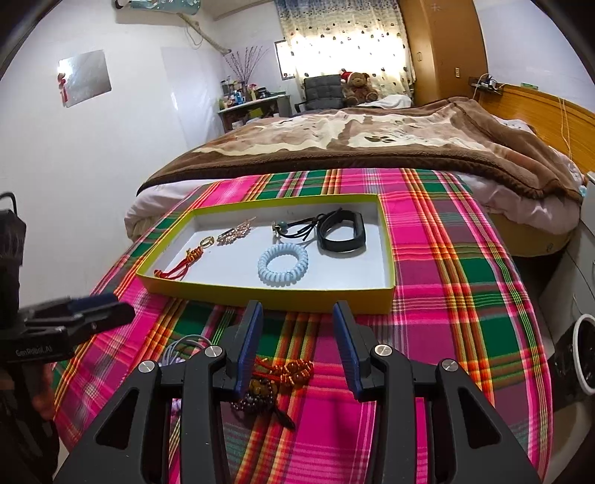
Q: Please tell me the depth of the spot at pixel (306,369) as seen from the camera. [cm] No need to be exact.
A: From where the picture was taken, the spot at pixel (306,369) is about 15 centimeters away.
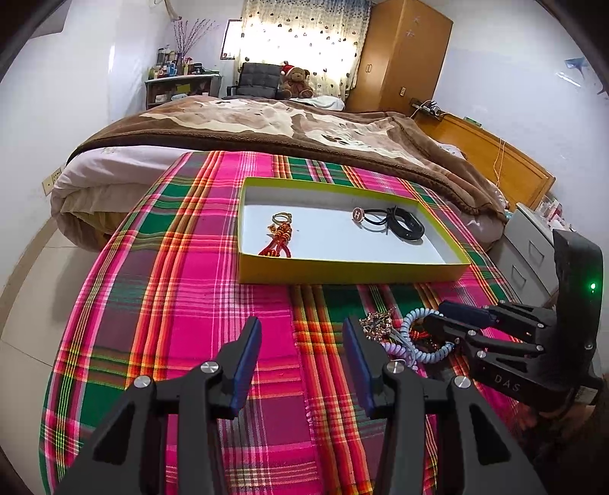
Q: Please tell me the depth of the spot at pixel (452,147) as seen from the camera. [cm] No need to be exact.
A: From where the picture was taken, the spot at pixel (452,147) is about 126 centimeters away.
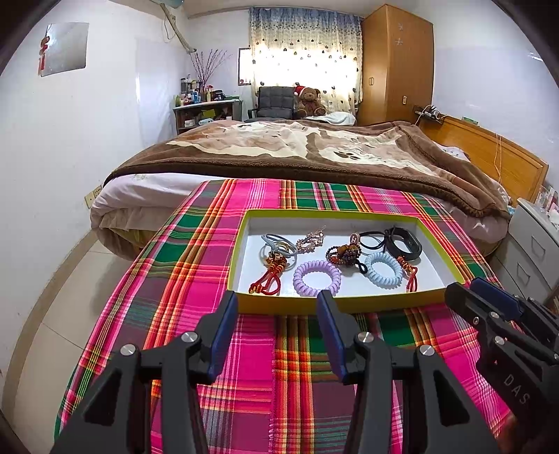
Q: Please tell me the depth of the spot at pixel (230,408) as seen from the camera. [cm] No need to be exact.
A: From where the picture was taken, the spot at pixel (230,408) is about 13 centimeters away.
